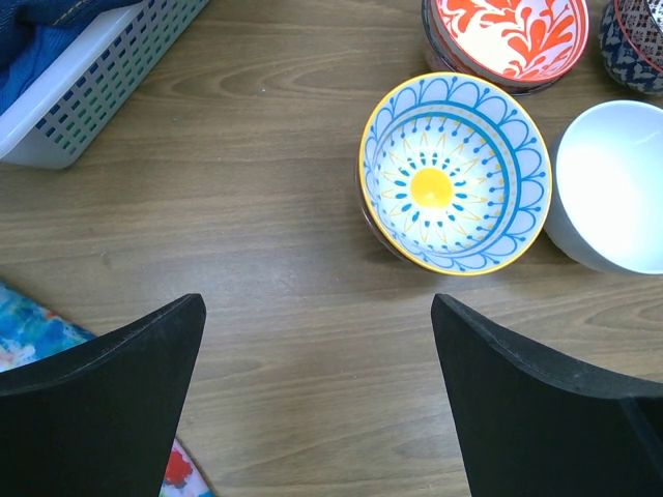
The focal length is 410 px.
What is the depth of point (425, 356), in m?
0.29
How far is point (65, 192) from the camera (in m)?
0.29
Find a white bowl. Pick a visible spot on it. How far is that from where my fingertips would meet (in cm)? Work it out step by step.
Where the fingertips would meet: at (316, 304), depth ~ 14.9 cm
White bowl: at (604, 222), depth ~ 29.8 cm
Forward = object depth - fingertip depth = 29.8 - 14.9 = 14.9 cm
Right of the fingertips ~ 20.7 cm
Down from the fingertips ~ -4.2 cm
Straight-line distance = sqrt(forward**2 + right**2 + down**2) = sqrt(14.9**2 + 20.7**2 + (-4.2)**2) = 25.8 cm
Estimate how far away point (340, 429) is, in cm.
27.6
